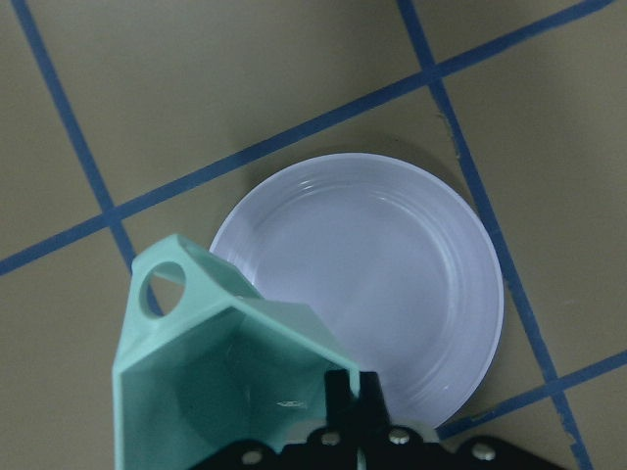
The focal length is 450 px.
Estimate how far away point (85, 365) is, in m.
0.33
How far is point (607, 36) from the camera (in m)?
0.30
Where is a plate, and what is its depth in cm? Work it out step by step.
Pixel: (360, 237)
Opposite edges: (279, 172), (488, 364)
Apparent size = sqrt((488 - 279)^2 + (364 - 172)^2) = 284 px
Physical size ≈ 18.7 cm
Depth = focal length * physical size / apparent size = 450 * 18.7 / 284 = 29.6 cm
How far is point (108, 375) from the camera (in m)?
0.33
